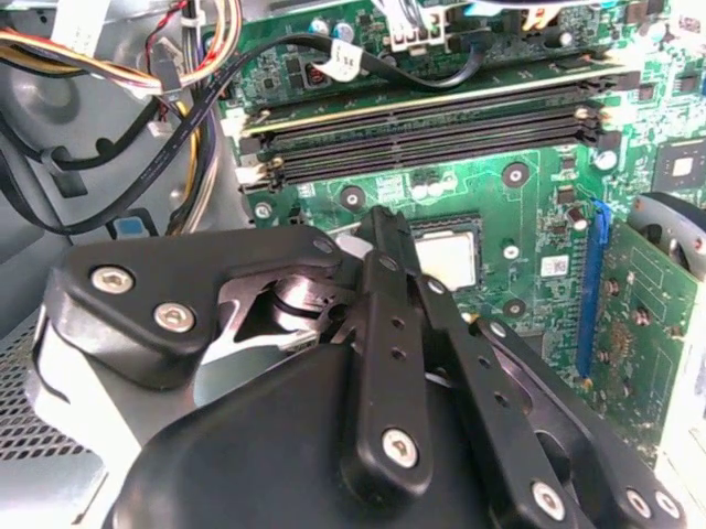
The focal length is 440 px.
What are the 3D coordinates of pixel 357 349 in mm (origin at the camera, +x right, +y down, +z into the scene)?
(1, 17, 86)

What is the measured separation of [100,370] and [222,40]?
12.6 centimetres

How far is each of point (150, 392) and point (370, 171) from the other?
0.484 ft

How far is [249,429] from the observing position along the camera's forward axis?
0.063 metres

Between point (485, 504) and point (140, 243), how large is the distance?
7.5 centimetres

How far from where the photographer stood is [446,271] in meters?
0.218

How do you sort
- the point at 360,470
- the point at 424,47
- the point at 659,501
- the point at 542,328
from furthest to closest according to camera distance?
the point at 542,328, the point at 424,47, the point at 659,501, the point at 360,470

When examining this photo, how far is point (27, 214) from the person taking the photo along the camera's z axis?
0.155m

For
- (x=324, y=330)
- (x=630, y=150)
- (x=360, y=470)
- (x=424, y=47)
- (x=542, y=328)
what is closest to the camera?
(x=360, y=470)

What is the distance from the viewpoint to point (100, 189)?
8.79 inches

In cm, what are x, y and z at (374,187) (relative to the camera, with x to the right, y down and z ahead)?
(1.1, -3.5, 20.6)

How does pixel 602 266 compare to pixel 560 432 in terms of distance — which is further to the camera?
pixel 602 266

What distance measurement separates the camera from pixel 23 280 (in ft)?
0.692

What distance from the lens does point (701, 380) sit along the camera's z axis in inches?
6.33

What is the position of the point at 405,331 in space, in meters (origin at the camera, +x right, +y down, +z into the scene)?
(0.011, 0.015, 0.092)

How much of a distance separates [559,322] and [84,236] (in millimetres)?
265

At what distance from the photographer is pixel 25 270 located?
21.2cm

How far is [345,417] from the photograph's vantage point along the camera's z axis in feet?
0.235

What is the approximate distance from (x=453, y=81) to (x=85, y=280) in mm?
127

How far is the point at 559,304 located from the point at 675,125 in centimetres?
9.9

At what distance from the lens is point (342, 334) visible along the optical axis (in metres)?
0.101

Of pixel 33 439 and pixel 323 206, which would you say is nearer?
pixel 33 439
